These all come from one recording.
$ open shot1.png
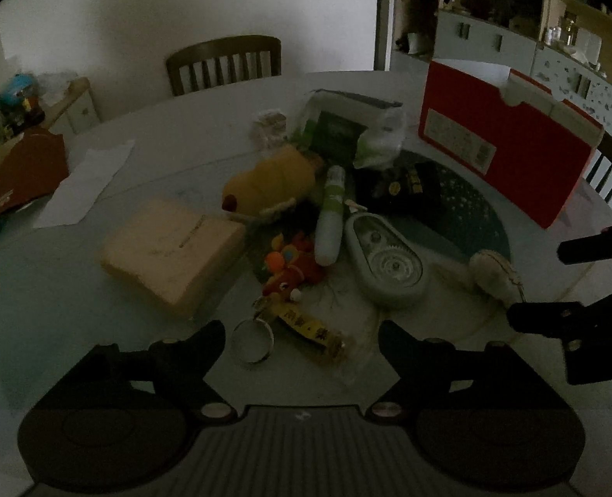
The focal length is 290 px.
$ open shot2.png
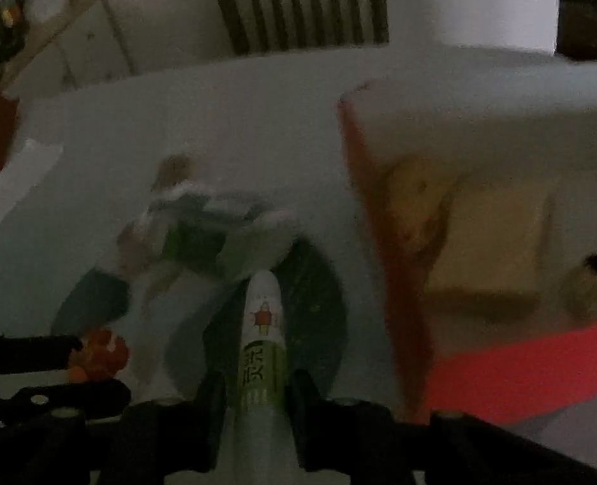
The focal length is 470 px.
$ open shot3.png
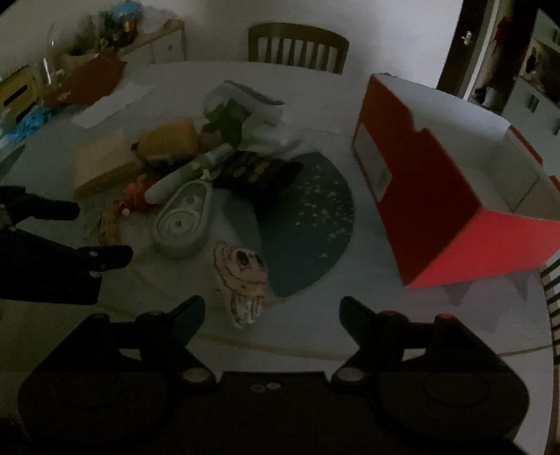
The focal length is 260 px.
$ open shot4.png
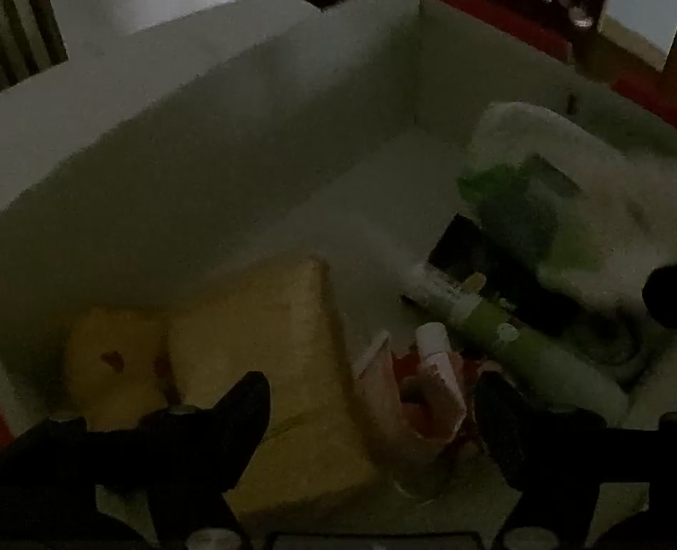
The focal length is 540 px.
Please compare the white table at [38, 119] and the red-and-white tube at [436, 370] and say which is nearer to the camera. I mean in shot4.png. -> red-and-white tube
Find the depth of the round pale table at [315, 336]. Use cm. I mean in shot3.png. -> 18.2
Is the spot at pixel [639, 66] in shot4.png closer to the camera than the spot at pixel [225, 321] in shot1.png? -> no
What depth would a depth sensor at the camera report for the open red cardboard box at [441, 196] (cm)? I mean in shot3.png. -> 15.6
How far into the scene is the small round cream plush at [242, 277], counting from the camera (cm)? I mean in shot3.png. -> 16.8
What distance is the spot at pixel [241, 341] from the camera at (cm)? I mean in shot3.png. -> 17.6
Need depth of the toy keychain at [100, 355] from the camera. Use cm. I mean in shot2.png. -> 21.7
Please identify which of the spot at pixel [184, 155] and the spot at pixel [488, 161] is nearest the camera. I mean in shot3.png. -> spot at pixel [184, 155]
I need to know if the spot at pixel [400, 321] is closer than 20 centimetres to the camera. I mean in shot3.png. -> yes
